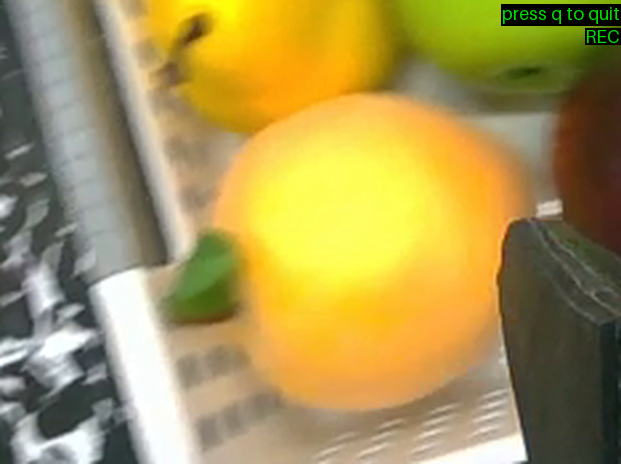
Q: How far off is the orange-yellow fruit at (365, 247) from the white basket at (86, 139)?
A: 0.071 m.
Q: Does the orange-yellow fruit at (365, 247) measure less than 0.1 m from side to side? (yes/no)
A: Yes.
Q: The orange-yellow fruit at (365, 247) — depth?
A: 0.231 m.
